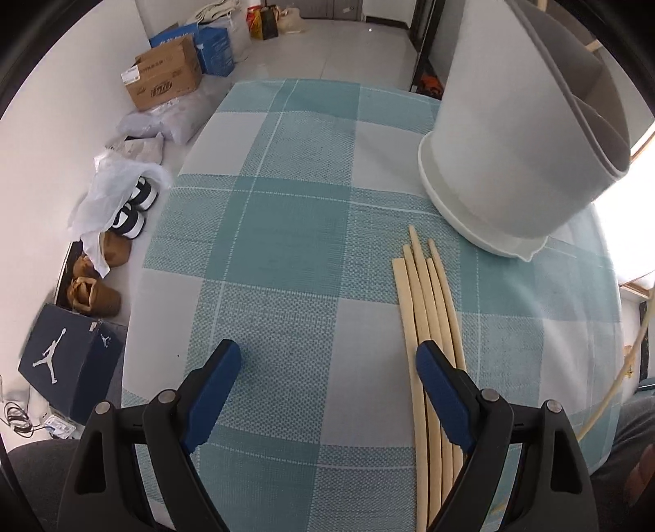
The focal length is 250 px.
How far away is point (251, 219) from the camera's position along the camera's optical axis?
0.141m

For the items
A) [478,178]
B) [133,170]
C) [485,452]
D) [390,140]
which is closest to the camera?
[485,452]

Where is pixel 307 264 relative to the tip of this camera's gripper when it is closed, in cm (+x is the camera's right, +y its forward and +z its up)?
(-1.0, 0.3, 4.2)

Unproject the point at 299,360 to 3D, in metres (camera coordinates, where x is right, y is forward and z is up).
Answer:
(-0.013, 0.118, -0.039)

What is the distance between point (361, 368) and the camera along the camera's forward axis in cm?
11.8

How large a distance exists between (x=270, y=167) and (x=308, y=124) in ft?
0.174

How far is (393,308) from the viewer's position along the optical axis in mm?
128

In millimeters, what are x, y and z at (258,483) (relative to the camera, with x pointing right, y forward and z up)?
(-35, 96, -105)

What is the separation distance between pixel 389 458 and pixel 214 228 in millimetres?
161

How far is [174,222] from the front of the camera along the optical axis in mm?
138

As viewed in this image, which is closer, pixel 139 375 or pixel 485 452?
pixel 485 452

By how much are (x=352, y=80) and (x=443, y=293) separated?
1129 millimetres

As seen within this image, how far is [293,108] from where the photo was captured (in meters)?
0.175

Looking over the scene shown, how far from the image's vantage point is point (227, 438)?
0.103m

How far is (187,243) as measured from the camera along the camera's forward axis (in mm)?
134

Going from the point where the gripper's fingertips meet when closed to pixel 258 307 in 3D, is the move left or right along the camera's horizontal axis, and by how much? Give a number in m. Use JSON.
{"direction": "left", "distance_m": 0.035}

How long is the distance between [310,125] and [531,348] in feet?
0.741

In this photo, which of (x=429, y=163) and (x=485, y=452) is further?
(x=429, y=163)

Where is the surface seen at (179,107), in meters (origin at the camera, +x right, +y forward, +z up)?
(-0.507, 0.607, 0.595)

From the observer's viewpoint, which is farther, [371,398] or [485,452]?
[371,398]

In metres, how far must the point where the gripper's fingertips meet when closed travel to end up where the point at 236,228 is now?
0.084

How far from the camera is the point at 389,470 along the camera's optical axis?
0.100 metres

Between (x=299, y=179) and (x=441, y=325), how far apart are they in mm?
121

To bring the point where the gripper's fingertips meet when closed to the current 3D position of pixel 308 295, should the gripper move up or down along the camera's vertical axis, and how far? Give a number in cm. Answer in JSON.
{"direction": "up", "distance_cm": 2.7}

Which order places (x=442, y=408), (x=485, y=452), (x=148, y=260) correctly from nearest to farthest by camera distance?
(x=485, y=452) < (x=442, y=408) < (x=148, y=260)

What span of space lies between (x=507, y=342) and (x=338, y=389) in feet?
0.348

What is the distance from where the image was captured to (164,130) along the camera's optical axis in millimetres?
631
